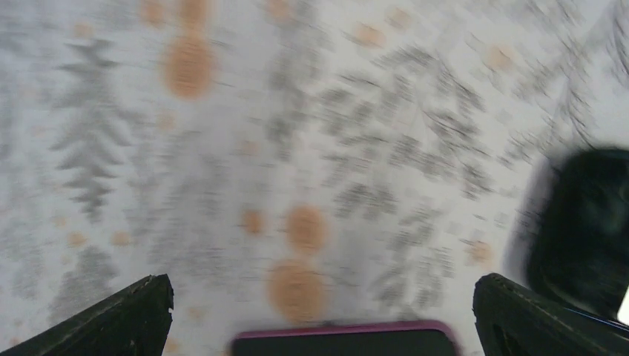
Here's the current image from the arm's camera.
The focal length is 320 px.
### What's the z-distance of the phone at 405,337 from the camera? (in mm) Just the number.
173

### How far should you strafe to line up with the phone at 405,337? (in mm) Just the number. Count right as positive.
+46

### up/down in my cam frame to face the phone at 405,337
down

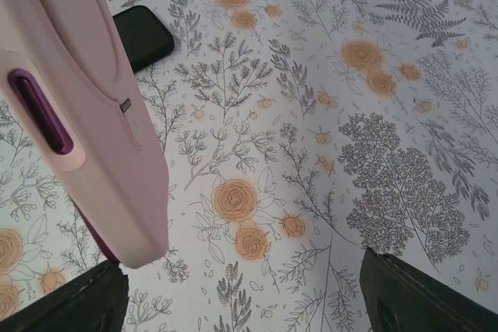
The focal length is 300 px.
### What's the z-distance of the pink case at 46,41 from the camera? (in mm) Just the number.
64

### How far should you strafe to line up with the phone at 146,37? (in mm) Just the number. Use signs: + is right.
-117

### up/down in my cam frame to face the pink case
up

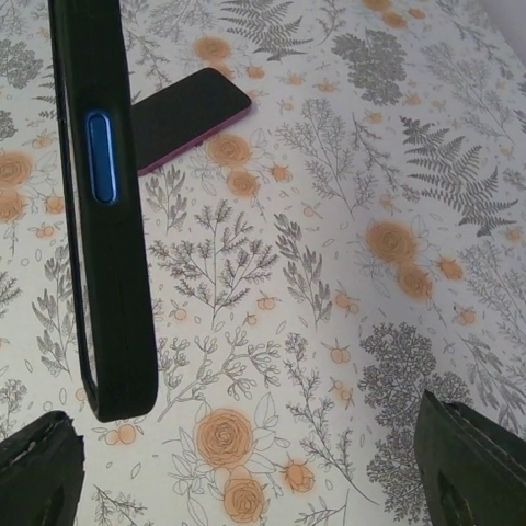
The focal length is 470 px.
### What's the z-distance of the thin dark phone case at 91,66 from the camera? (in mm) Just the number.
92

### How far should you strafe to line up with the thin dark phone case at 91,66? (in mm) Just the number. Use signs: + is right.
-34

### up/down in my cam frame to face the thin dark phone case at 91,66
up

